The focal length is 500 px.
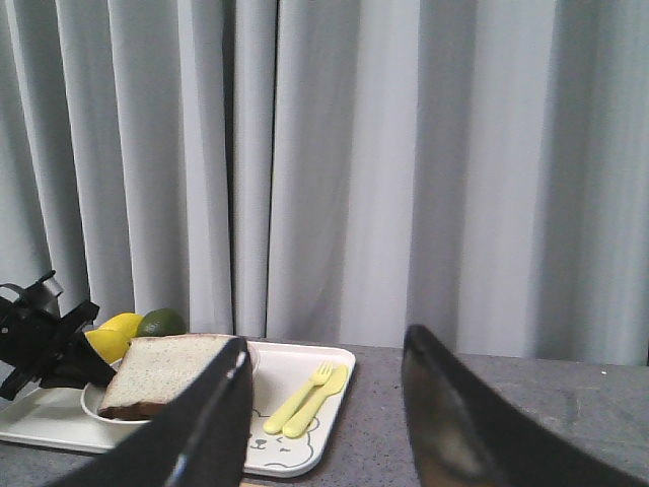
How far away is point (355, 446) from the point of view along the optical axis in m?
0.51

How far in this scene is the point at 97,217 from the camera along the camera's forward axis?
2.762 feet

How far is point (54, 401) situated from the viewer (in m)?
0.61

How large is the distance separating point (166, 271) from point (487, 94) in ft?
1.88

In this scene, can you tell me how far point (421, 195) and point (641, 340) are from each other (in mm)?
354

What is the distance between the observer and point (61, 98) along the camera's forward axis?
82.3 cm

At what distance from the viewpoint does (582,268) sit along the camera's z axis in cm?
72.2

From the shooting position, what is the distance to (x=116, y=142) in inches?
32.39

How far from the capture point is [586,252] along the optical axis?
71.6cm

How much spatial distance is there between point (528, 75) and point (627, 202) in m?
0.21

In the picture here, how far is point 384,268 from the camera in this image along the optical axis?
75.7 centimetres

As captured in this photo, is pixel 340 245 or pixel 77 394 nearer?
pixel 77 394

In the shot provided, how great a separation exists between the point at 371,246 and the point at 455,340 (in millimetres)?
204

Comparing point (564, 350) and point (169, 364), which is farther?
point (564, 350)

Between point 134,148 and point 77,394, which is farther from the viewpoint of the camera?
point 134,148

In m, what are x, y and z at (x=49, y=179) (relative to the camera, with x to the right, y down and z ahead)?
(-0.450, -0.087, 0.832)

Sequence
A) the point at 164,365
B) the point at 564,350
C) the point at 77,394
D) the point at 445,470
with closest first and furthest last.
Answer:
the point at 445,470
the point at 164,365
the point at 77,394
the point at 564,350

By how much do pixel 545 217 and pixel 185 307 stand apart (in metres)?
0.59

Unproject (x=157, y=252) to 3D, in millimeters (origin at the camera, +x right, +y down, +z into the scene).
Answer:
(-271, 33, 830)

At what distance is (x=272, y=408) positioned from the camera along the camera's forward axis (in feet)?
1.91

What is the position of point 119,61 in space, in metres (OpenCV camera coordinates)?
(-0.299, -0.252, 0.744)

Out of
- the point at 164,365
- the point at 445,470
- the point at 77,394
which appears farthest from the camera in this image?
the point at 77,394

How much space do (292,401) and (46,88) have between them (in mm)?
631
